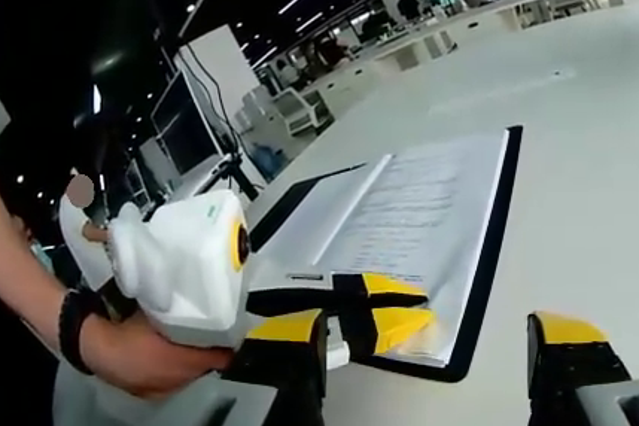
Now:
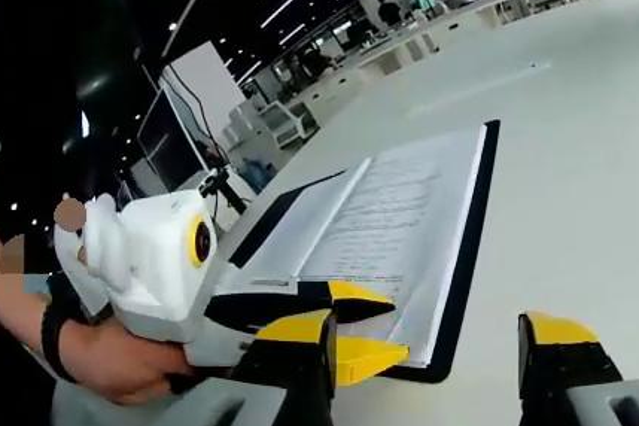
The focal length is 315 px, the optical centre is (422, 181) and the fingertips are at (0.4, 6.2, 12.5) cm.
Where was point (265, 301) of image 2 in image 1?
[300, 296]
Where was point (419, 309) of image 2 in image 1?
[442, 308]
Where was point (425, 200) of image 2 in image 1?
[447, 201]
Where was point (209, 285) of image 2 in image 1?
[246, 283]
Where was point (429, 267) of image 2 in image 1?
[452, 267]
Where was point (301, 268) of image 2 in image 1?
[318, 261]
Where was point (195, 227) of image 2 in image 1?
[236, 232]
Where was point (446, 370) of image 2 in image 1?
[464, 369]
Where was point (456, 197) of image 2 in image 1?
[478, 200]
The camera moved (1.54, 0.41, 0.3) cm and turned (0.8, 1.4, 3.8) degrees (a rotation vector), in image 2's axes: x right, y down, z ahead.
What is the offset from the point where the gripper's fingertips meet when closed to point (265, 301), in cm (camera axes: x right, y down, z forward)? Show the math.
Same point in image 1: (300, 296)
Lens distortion: too large to triangulate
Depth by eye ≈ 17.2 cm
Right of the camera ≈ -9.9 cm
Down from the camera ≈ 7.7 cm
From the fingertips = (right, down, depth) - fingertips = (-9.9, 7.7, 17.2) - (0.4, 6.2, 12.5) = (-10.3, 1.5, 4.7) cm
If I closed now, would that point be between the fingertips? no
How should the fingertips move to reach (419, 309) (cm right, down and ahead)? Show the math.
Same point in image 1: (442, 308)
Lens distortion: small
Without the rotation = (442, 308) rotated by (-0.8, -1.4, -3.8) degrees = (443, 312)
Disparity in x = 443 - 419 = 24 px
Pixels from centre = 443 - 422 = 21 px
Depth = (focal length · move right - pixels from centre · move ahead) / disparity = (315 · 1.54 - 21 · 0.3) / 24 = (485.1 - 6.3) / 24 = 478.8 / 24 = 19.9 cm
Right of the camera ≈ -0.2 cm
Down from the camera ≈ 8.6 cm
From the fingertips = (right, down, depth) - fingertips = (-0.2, 8.6, 19.9) - (0.4, 6.2, 12.5) = (-0.6, 2.4, 7.4) cm
If I closed now, would that point be between the fingertips? no
